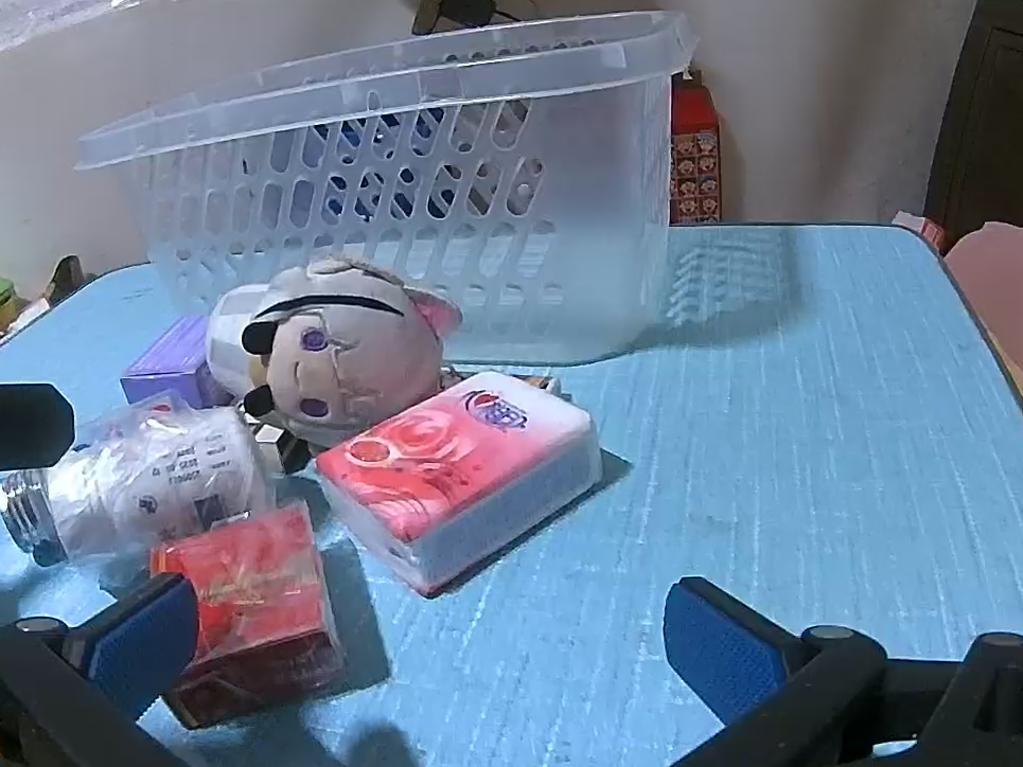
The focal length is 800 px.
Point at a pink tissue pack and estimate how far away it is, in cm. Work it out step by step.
Location: (464, 474)
Endpoints: (355, 535), (588, 414)
Size in pixels = √((588 − 355)² + (535 − 414)²) = 263 px
Real size ≈ 8.0 cm
Depth = focal length × real size ÷ size in pixels = 800 × 8.0 ÷ 263 = 24.3 cm
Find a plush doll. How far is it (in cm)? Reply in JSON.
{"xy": [337, 352], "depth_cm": 25.7}
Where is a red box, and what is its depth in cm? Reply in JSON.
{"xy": [252, 611], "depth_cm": 19.4}
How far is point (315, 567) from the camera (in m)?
0.207
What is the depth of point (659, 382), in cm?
29.9
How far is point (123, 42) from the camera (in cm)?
99.4
